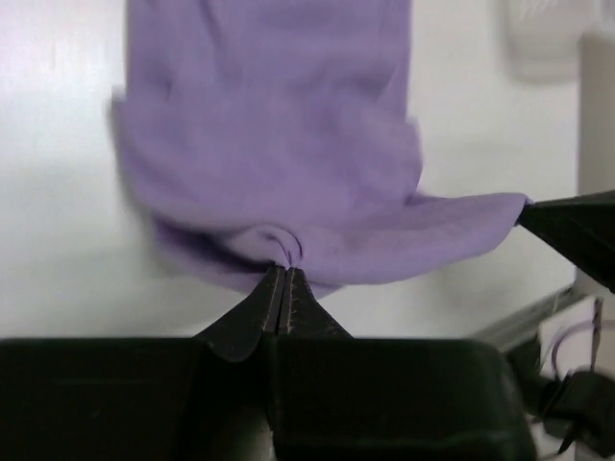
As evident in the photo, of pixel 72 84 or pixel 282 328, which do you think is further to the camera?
pixel 72 84

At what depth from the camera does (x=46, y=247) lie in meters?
0.226

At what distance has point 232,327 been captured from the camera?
0.284ft

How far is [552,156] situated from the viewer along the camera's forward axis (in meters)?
0.555

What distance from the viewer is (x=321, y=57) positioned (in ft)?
1.018

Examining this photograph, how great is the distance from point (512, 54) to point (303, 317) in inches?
20.98

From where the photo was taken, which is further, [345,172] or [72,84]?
[345,172]

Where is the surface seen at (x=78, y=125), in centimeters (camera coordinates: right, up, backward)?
(-13.6, 6.7, -22.9)

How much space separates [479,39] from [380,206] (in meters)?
0.256

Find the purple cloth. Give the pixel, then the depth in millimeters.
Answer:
(279, 144), 301 millimeters

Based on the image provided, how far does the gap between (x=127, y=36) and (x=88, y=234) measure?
129 mm

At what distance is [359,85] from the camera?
0.344 metres

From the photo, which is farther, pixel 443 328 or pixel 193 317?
pixel 443 328

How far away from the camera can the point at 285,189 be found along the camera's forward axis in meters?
0.301

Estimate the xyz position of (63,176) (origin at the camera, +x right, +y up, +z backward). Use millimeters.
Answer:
(-144, 35, -227)

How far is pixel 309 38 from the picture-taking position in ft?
1.001

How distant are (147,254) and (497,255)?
1.434ft

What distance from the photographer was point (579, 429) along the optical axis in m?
0.412
